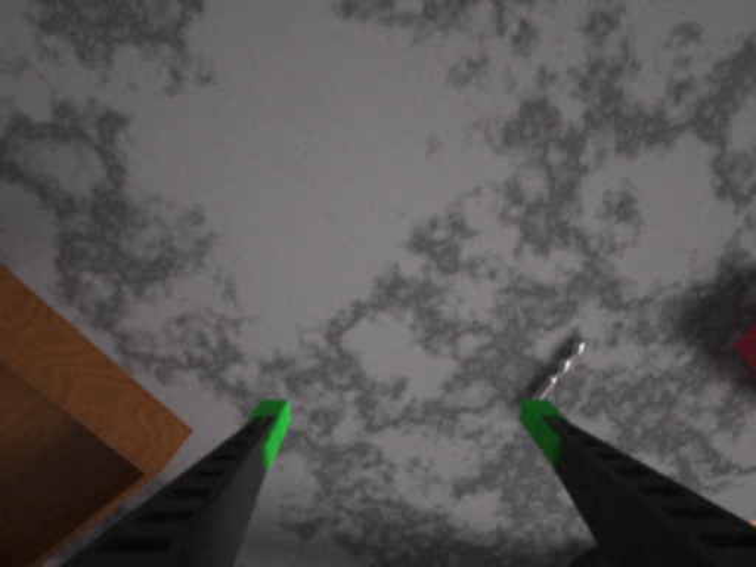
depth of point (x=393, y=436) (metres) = 0.197
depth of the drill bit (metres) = 0.188
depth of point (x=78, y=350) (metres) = 0.163
